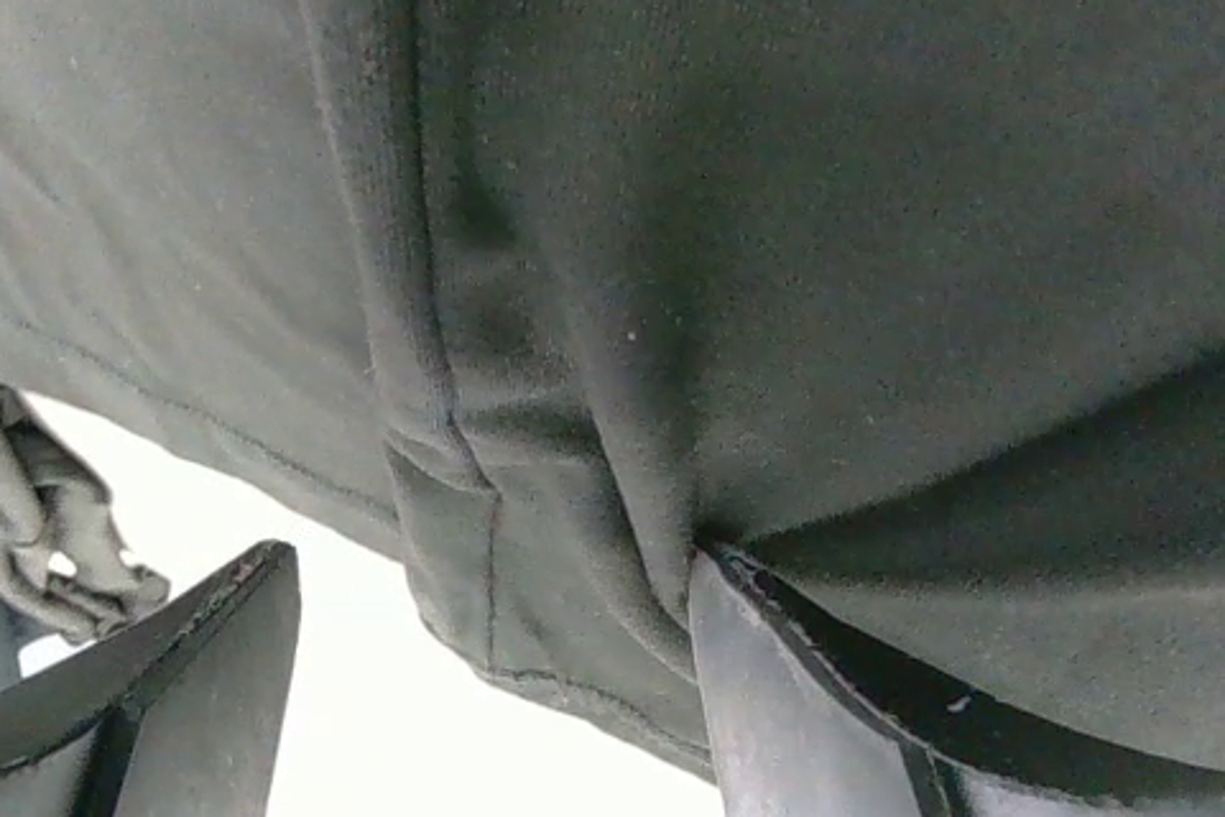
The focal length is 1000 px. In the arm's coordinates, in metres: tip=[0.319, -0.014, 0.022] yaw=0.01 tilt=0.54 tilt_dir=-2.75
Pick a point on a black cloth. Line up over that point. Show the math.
Black cloth: pixel (562, 200)
Going straight down, the gripper lands at: (524, 508)
Error right in the picture ≈ 0.000 m
Error up in the picture ≈ 0.063 m
Picture right, in the arm's axes = (cos(yaw), sin(yaw)) = (cos(0.01), sin(0.01)) = (1.000, 0.010)
Picture up, in the arm's axes = (-sin(yaw), cos(yaw)) = (-0.010, 1.000)
Move = error right · picture right + error up · picture up = 0.000 · (1.000, 0.010) + 0.063 · (-0.010, 1.000) = (-0.001, 0.063) m
Goal = tip + move = (0.319, -0.014) + (-0.001, 0.063) = (0.318, 0.049) m
Length of the move = √((-0.001)² + 0.063²) = 0.063 m
Lined up before moving (within 0.02 m)? 0.063 ≥ 0.02, so no
